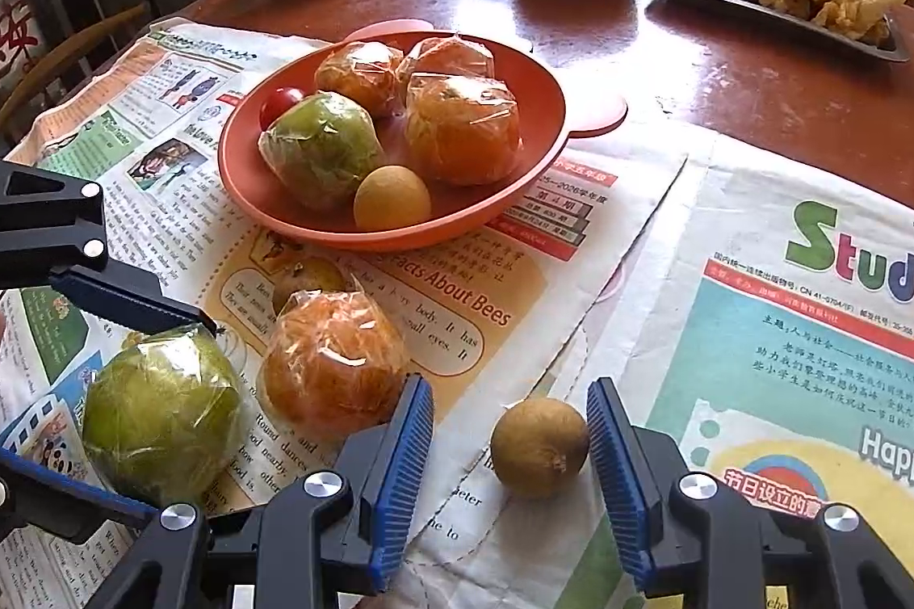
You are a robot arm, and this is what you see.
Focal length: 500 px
**The green fruit at x=166, y=413 stays where it is. Does the orange plate at x=242, y=175 need to move up or down in the image to get there?**
down

**In the photo, is the green fruit at x=166, y=413 right or left of the small brown round fruit at x=538, y=438?**
left

**In camera depth, does carrying the orange plate at x=242, y=175 to the green fruit at x=166, y=413 take it farther from the lens or closer to the lens?**
closer

**Is the small brown round fruit at x=538, y=438 down or up from the orange plate at x=242, y=175, going by the image?**
down

**Is the width of the small brown round fruit at x=538, y=438 smaller than 5 cm?**
yep

